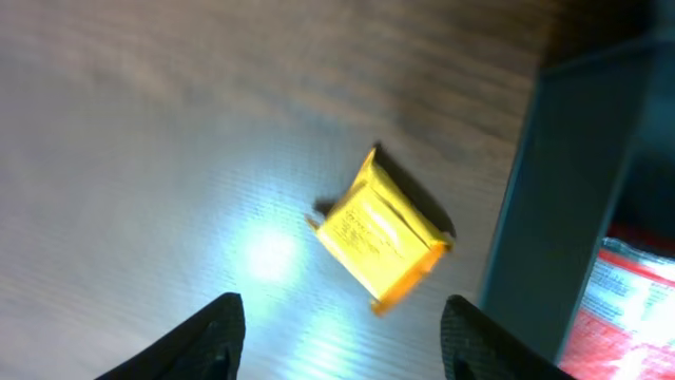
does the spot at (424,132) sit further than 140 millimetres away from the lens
Yep

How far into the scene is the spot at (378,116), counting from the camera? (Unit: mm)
200

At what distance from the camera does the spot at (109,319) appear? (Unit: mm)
252

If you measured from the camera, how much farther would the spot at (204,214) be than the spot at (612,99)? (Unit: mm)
95

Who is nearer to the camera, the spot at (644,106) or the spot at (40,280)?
spot at (644,106)

